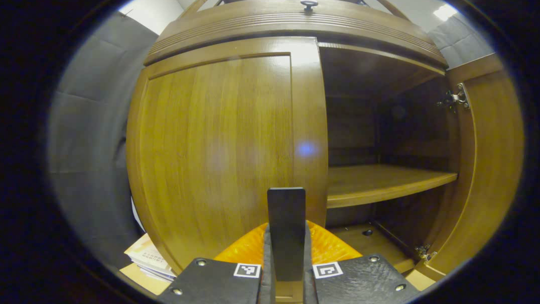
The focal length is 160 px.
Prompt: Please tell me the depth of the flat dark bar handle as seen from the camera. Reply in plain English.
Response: 10.5 cm from the camera.

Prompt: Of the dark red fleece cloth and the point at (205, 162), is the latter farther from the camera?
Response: No dark red fleece cloth in view, so I can't say.

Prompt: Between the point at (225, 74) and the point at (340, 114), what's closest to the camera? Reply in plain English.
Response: The point at (225, 74), I think.

